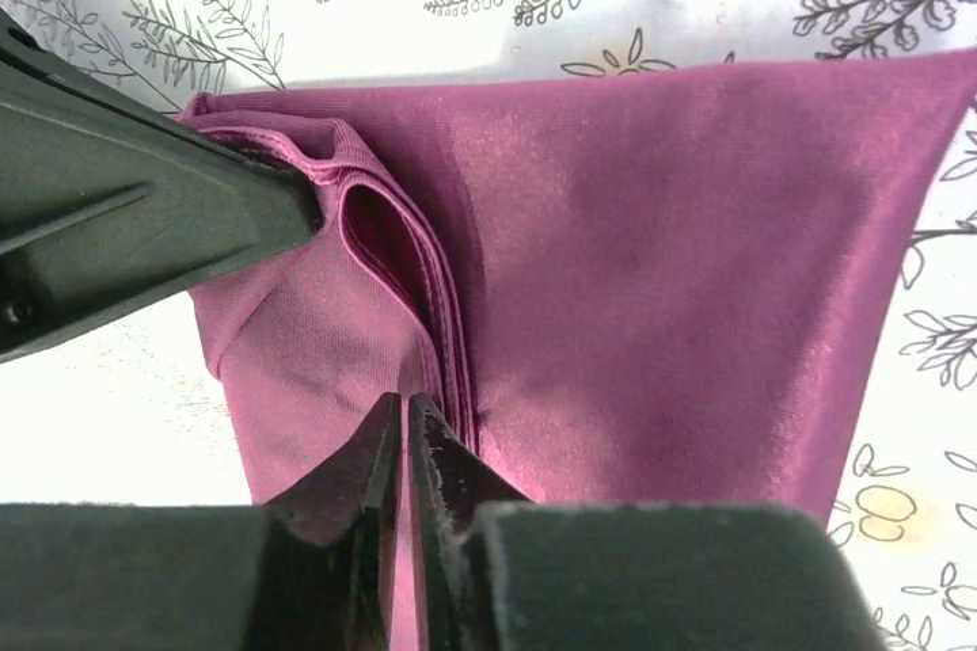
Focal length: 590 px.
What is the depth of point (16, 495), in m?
0.402
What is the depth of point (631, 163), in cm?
10.1
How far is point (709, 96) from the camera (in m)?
0.091
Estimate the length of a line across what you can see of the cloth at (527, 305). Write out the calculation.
Real size: about 16.0 cm
Edge pixels: (198, 323), (892, 286)
Size in the image = sqrt((892 - 198)^2 + (323 - 286)^2) = 695 px
